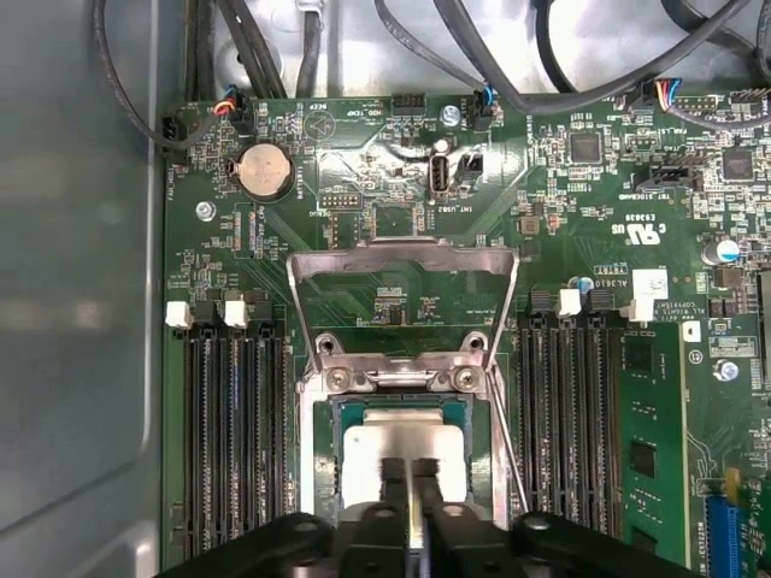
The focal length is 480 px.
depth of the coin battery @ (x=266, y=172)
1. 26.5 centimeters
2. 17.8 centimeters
2. 17.8 centimeters
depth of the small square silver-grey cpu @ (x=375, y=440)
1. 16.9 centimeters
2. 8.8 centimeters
1. 16.9 centimeters
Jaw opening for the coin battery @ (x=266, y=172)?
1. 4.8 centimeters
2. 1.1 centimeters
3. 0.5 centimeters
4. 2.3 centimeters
4. 2.3 centimeters
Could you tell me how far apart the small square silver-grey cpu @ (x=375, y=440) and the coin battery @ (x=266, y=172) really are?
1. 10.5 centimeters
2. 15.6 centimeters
1. 10.5 centimeters
